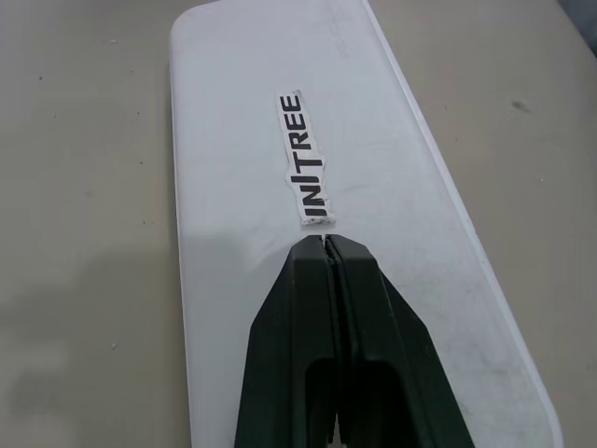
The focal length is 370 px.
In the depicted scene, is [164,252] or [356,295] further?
[164,252]

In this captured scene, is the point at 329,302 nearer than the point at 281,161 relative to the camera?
Yes

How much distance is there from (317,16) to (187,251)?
10.4 centimetres

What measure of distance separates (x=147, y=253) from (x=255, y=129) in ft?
0.177

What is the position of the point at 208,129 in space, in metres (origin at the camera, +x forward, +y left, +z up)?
(0.126, 0.030, 0.033)

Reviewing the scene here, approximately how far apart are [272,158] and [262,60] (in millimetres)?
44

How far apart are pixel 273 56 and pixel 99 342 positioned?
0.372ft

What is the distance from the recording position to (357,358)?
59 mm

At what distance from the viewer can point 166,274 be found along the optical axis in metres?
0.115

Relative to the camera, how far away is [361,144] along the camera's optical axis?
0.114 m

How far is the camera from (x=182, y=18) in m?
0.152

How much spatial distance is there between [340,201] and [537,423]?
69mm

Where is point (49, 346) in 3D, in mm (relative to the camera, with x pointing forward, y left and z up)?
(118, 80, -39)

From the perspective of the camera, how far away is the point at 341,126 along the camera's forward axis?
0.388ft

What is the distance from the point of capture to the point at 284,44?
0.450 ft

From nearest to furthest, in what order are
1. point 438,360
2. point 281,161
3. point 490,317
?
point 438,360
point 490,317
point 281,161

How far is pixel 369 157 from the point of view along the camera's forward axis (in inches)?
4.40

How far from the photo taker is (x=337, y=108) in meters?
0.121

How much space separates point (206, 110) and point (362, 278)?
89 mm

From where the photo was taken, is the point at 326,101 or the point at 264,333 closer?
the point at 264,333

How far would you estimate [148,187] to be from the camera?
0.434 ft

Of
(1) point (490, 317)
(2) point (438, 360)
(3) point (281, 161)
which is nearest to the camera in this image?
(2) point (438, 360)

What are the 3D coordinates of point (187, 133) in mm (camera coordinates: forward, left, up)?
(127, 38, 32)
